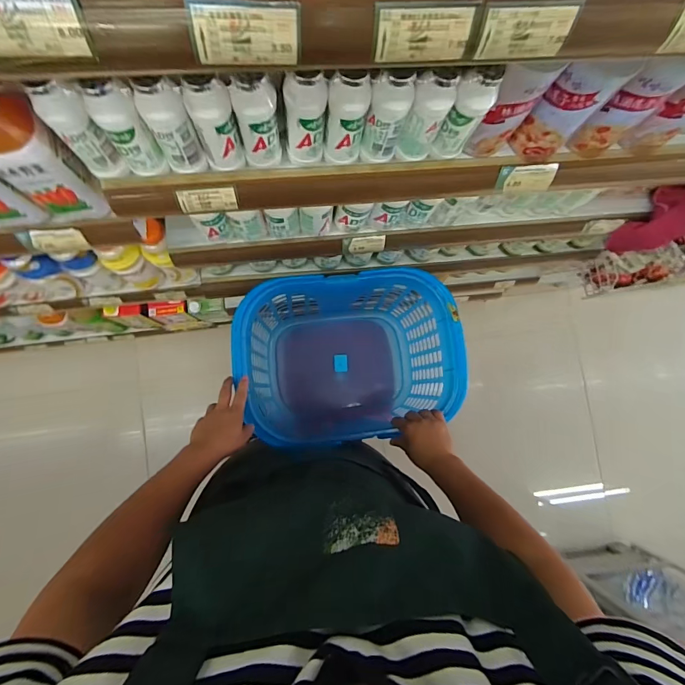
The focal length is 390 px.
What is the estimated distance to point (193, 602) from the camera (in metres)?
0.23

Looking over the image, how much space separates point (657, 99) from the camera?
36.4 cm

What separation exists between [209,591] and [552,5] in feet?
1.35

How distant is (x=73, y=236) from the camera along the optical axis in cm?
46.5

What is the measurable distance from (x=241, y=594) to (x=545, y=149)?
1.627ft

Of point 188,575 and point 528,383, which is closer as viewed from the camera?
point 188,575

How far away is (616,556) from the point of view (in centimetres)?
131.5

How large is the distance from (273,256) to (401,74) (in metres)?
0.36

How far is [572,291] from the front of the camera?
4.628 ft

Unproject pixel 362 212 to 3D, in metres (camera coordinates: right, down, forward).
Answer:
(0.029, -0.184, 0.551)

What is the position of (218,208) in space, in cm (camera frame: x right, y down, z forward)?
(-13.3, -14.4, 42.1)

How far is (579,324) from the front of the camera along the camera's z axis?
1428mm

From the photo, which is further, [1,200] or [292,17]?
[1,200]

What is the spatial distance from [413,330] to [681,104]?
584mm

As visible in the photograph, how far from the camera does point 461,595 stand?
0.25 meters

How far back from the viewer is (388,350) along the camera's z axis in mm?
952

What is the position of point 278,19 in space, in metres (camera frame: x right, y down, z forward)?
(-0.037, -0.187, 0.226)

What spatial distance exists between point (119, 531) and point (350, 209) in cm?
47.2

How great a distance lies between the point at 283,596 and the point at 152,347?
3.952 feet

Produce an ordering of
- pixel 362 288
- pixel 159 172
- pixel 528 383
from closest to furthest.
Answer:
1. pixel 159 172
2. pixel 362 288
3. pixel 528 383

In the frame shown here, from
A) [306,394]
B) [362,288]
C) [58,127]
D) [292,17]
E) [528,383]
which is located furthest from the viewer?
[528,383]

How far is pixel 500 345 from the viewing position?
1.70m

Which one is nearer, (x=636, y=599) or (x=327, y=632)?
(x=327, y=632)
